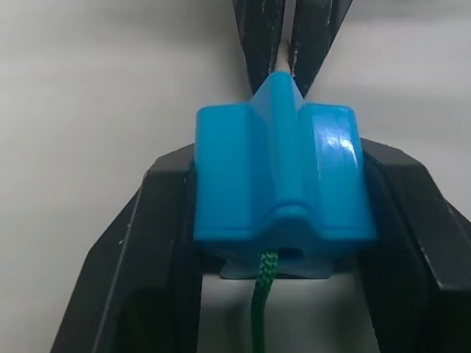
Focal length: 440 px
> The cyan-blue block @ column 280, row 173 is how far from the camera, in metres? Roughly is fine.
0.07 metres
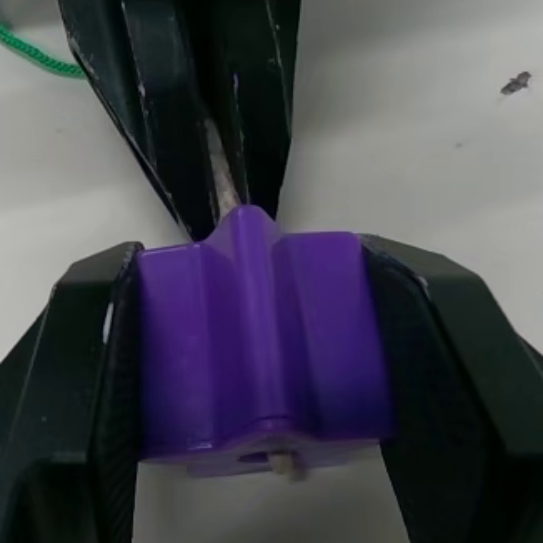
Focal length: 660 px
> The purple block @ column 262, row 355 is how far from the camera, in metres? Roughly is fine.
0.07 metres
